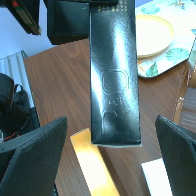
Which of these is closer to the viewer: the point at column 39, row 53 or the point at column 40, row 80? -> the point at column 40, row 80
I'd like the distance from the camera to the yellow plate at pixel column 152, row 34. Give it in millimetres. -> 493 millimeters
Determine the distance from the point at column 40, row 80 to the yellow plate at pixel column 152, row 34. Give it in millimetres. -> 369 millimeters
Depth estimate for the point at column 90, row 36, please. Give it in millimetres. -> 131 millimeters
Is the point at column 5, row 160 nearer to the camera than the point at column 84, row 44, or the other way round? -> the point at column 5, row 160
